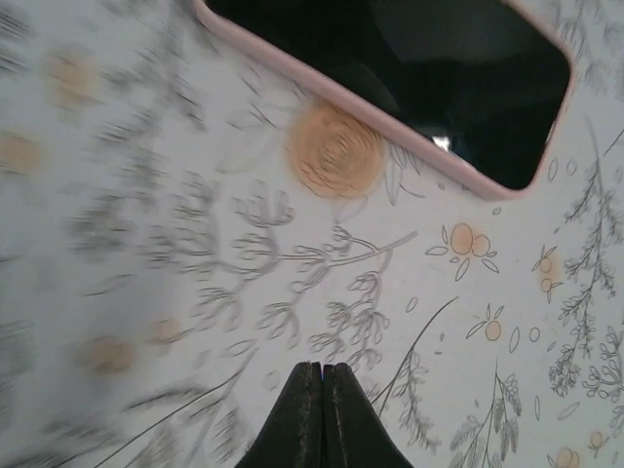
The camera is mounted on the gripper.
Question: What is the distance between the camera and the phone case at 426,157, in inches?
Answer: 6.5 inches.

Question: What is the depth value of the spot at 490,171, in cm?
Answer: 16.7 centimetres.

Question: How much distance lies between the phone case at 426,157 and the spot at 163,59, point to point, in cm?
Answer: 10.2 centimetres.

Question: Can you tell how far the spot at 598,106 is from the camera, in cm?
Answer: 19.9 centimetres.

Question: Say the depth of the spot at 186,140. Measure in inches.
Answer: 5.6 inches.

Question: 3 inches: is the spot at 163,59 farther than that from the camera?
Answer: Yes.

